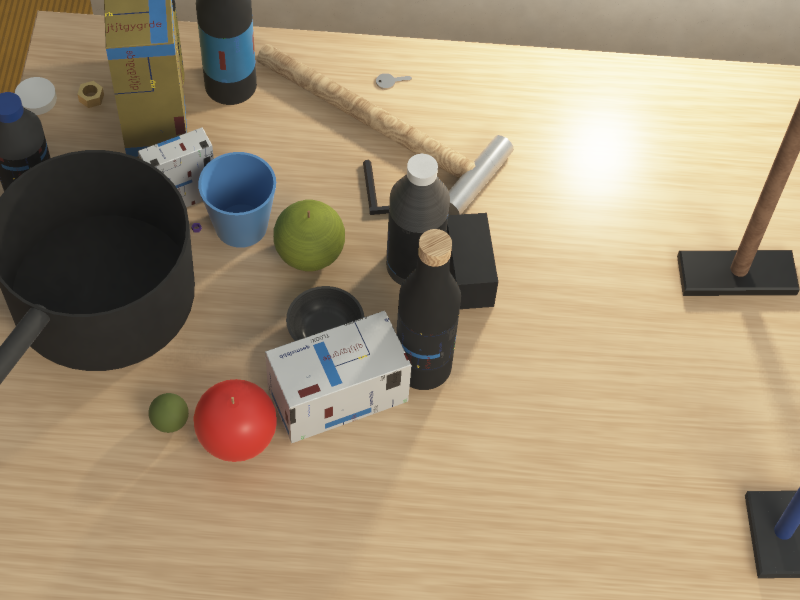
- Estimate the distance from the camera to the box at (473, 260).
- About 162 cm.
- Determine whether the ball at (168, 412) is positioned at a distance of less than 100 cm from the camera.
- nope
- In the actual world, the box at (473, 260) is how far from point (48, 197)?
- ~45 cm
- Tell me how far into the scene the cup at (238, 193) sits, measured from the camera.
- The depth is 169 cm.
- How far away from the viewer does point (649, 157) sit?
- About 176 cm from the camera.
